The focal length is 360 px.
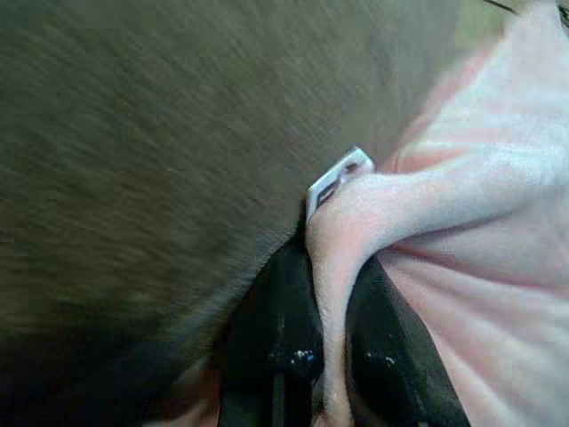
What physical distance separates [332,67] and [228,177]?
1.34 inches

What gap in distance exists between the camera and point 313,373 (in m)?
0.061

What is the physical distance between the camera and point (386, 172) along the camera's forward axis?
0.343ft

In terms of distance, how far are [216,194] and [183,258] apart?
0.042 feet

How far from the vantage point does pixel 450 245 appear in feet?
0.307

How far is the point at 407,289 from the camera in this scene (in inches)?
3.70

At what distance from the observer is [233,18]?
6.1 cm

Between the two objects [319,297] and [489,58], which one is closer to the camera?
[319,297]

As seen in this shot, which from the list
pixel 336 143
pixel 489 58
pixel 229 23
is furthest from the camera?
pixel 489 58

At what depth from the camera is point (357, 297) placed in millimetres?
70

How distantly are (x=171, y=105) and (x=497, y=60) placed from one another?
0.140 m

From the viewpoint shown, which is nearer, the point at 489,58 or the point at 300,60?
the point at 300,60

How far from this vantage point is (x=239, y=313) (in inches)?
2.71

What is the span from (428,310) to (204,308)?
2.32 inches

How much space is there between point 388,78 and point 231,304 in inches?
2.85

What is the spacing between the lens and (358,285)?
72mm

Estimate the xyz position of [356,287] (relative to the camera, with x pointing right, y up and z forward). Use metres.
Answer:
(0.014, -0.015, 0.072)

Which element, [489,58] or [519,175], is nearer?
[519,175]

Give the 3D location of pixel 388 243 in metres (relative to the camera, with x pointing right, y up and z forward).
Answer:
(0.022, -0.007, 0.080)

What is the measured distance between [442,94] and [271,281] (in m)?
0.095

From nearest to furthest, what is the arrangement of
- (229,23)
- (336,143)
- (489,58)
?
1. (229,23)
2. (336,143)
3. (489,58)

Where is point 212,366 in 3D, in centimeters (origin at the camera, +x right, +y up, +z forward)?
(-1.7, -3.4, 8.0)

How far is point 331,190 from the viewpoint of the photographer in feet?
0.280
